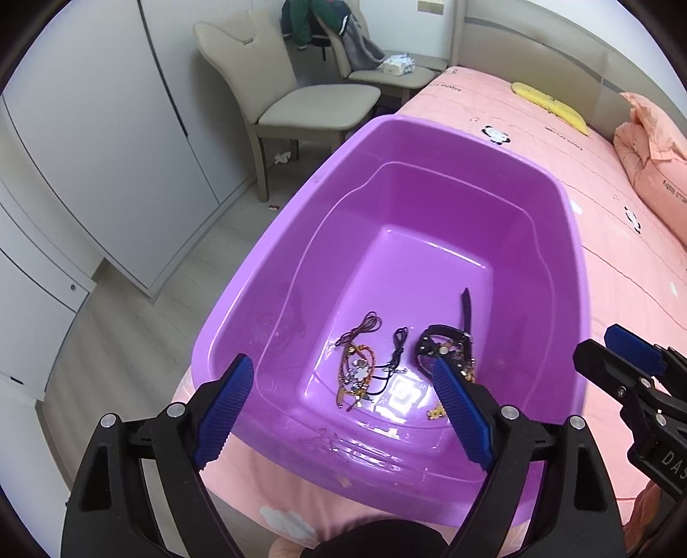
(1) How far into the scene is the spot at pixel column 244, row 299, counting from the camera? Answer in a sentence.
Solution: The spot at pixel column 244, row 299 sits 6.3 inches from the camera.
(2) is the spot at pixel column 339, row 497 more distant from the lens than the spot at pixel column 214, row 327
Write 1 for yes and 0 for no.
Solution: 1
(3) I'd like the distance from the camera to the spot at pixel column 212, row 196. Answer in a sentence.
Solution: From the lens, the spot at pixel column 212, row 196 is about 40.6 inches away.
(4) camera to the spot at pixel column 176, row 181 distance pls
Answer in a sentence.
Solution: The spot at pixel column 176, row 181 lies at roughly 32.3 inches from the camera.
(5) The spot at pixel column 509, row 229 — depth? Answer in a sentence.
Solution: From the lens, the spot at pixel column 509, row 229 is about 12.1 inches away.
(6) How far into the scene is the spot at pixel column 311, row 80, counting from the camera? Answer in a sentence.
Solution: Looking through the camera, the spot at pixel column 311, row 80 is about 46.1 inches away.
(7) Say how far the spot at pixel column 339, row 497 is from the spot at pixel column 311, row 80. Answer in a sentence.
Solution: Measured point to point, the spot at pixel column 339, row 497 and the spot at pixel column 311, row 80 are 67.9 inches apart.
